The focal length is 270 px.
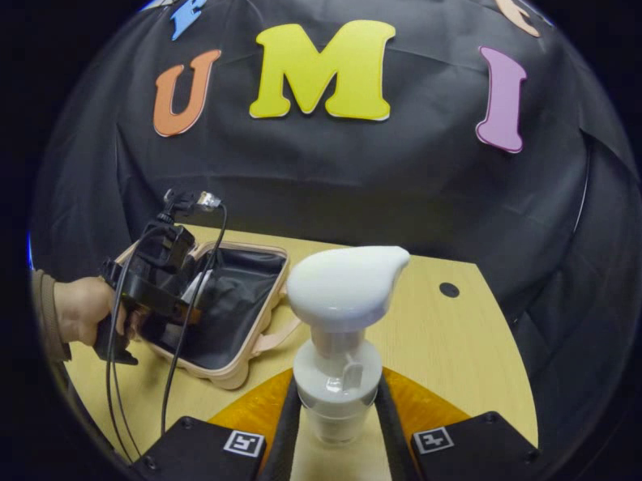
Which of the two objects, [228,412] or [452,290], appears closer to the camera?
[228,412]

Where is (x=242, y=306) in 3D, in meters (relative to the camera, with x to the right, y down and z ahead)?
(-0.145, 0.134, 0.461)

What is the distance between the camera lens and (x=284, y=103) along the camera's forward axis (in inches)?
24.25

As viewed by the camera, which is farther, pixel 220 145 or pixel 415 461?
pixel 220 145

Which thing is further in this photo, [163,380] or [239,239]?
[239,239]

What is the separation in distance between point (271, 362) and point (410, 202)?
21.64 inches

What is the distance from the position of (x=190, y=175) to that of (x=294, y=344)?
709 mm

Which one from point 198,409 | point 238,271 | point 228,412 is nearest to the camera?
point 228,412

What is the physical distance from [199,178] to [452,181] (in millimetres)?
756

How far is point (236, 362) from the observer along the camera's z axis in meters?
0.308

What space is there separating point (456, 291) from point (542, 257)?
0.448m

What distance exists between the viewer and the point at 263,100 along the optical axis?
24.43 inches

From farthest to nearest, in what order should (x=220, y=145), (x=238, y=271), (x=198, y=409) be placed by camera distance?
(x=220, y=145), (x=238, y=271), (x=198, y=409)

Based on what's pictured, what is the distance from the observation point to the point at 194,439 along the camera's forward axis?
0.054m

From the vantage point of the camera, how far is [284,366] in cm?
37.6

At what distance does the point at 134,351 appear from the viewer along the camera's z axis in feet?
1.194

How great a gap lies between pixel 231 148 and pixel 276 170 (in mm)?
162

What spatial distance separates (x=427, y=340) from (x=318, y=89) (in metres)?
0.692

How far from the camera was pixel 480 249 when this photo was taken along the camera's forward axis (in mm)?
711

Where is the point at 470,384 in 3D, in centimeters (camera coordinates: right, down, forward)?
(25.4, 26.6, 33.4)

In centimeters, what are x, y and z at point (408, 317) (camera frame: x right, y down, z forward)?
(17.7, 17.2, 49.2)

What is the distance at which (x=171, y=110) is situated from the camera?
0.697m

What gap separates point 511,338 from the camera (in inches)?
16.78
